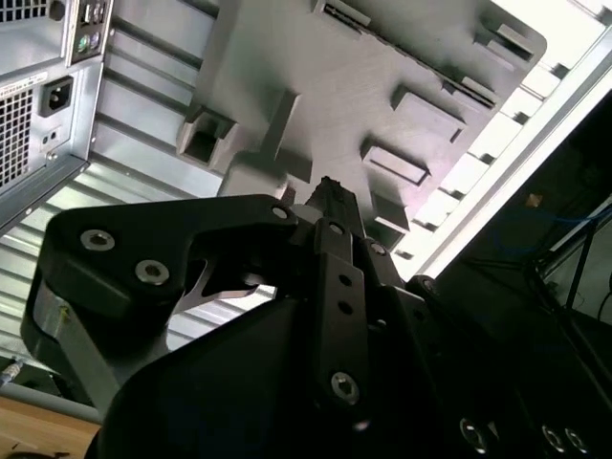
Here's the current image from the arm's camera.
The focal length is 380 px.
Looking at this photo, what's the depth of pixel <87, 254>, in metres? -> 0.073
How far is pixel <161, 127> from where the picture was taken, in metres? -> 0.321
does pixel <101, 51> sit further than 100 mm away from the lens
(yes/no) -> yes
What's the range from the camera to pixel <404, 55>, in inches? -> 10.7
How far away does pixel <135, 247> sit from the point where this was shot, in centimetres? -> 8.0
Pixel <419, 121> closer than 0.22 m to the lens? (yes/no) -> no
